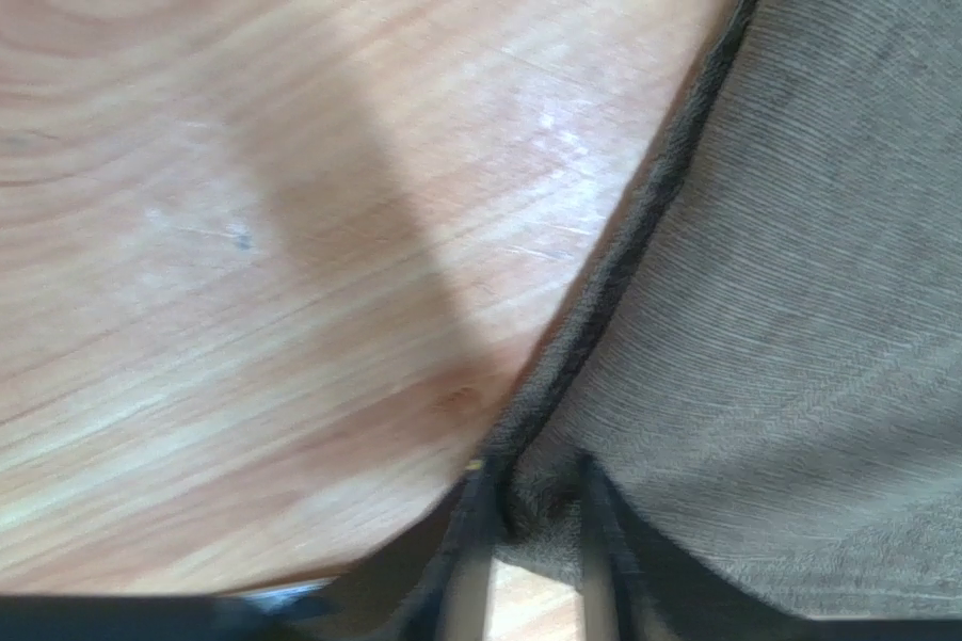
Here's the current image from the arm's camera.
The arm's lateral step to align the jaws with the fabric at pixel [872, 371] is 3 inches right.
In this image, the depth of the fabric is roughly 6 inches.
